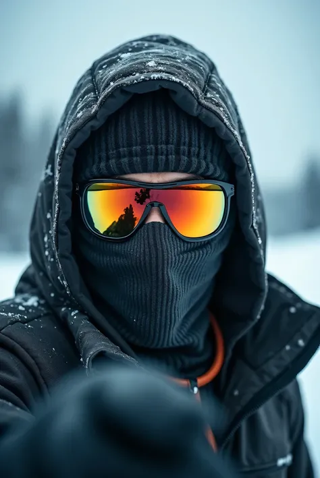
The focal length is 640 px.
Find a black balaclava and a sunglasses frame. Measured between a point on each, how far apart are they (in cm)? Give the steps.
Black balaclava: at (154, 254), depth ≈ 60.5 cm
Sunglasses frame: at (155, 203), depth ≈ 60.4 cm
Gap across the image ≈ 4.8 cm
Depth gap = 60.5 - 60.4 = 0.1 cm
Straight-line distance = √(gap across the image² + depth gap²) = √(4.8² + 0.1²) = 4.8 cm
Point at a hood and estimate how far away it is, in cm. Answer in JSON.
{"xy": [57, 189], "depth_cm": 60.3}
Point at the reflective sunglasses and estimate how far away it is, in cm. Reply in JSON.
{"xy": [139, 199], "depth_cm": 60.3}
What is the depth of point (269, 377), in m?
0.66
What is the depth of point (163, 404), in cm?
34.6
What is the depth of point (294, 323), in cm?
70.1
